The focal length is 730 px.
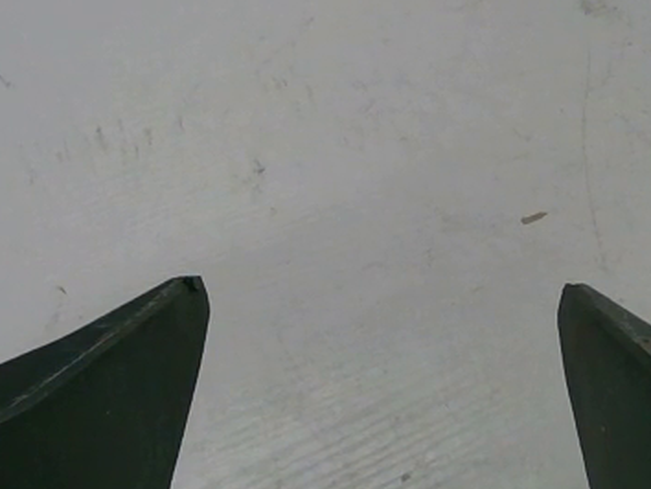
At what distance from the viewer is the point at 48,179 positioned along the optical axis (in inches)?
12.95

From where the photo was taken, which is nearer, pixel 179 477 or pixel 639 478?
pixel 639 478

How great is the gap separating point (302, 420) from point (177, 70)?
0.175 meters

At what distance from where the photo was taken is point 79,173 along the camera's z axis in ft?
1.080

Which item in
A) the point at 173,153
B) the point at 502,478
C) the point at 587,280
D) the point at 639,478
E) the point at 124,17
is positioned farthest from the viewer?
the point at 124,17

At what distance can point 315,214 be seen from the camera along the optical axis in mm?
317

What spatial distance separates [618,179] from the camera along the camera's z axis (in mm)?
319

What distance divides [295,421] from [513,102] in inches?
7.01

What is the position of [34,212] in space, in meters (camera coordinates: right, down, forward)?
(-0.124, -0.014, 0.323)

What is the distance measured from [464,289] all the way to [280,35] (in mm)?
156

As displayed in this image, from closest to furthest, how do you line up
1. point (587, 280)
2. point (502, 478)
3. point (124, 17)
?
point (502, 478) → point (587, 280) → point (124, 17)

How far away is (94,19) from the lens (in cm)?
36.3

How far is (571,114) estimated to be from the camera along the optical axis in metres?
0.333

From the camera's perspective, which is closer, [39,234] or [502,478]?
[502,478]

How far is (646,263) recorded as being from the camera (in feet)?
0.991

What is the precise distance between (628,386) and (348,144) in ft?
0.795

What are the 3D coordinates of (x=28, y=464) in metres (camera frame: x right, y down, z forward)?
(-0.034, 0.025, 0.088)

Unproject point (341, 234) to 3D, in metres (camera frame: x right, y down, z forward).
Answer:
(0.007, -0.005, 0.313)

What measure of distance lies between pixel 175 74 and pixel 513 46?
6.51 inches

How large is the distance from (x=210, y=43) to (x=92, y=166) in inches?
3.25

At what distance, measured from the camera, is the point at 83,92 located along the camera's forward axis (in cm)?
34.6

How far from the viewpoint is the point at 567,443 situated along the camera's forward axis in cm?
27.5

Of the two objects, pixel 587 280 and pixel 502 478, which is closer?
pixel 502 478
